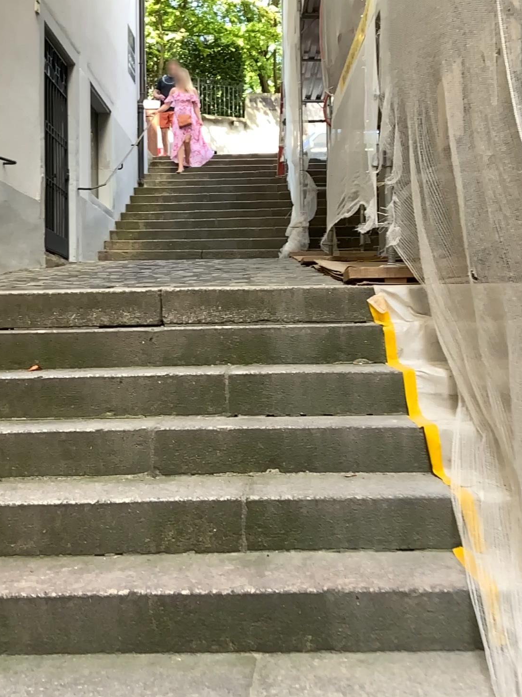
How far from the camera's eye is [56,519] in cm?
233

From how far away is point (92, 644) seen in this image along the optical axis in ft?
6.58

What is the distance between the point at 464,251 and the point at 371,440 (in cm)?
71

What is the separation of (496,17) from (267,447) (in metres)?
1.50

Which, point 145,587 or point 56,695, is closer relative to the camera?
point 56,695

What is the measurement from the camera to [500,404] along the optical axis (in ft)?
7.17

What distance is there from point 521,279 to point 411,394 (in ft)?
3.06

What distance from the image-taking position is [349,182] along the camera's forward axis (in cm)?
452

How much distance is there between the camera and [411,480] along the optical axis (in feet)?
7.75

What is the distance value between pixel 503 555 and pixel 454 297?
976 mm

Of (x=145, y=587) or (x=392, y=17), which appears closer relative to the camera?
(x=145, y=587)

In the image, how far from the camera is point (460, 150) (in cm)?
240

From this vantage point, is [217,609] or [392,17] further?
[392,17]

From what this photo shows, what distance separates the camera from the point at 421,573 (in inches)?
79.8

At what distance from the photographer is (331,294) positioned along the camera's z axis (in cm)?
353

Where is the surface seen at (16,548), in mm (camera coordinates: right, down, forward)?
(-710, 581, 2292)

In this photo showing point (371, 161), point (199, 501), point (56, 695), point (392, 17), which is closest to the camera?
point (56, 695)

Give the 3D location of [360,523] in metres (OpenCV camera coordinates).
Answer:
(0.29, 0.51, 2.26)

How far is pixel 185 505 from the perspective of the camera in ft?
7.61

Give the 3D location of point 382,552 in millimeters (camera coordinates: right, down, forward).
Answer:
(350, 585, 2219)

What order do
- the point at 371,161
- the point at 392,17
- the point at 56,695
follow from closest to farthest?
the point at 56,695, the point at 392,17, the point at 371,161

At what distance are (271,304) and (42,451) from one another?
1.23 m

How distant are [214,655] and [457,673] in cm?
60
